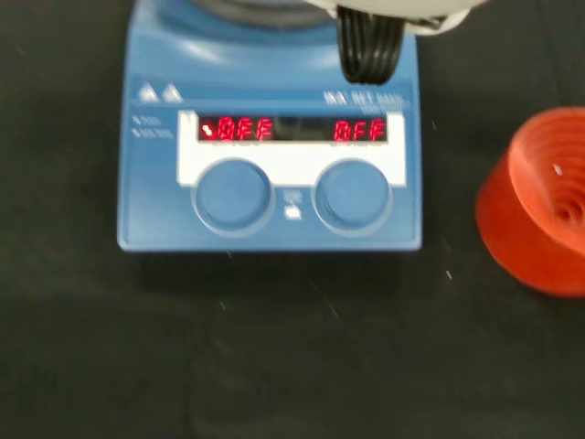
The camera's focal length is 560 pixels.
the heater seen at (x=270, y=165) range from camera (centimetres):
30.1
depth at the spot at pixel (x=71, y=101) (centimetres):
35.8
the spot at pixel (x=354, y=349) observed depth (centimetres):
29.5
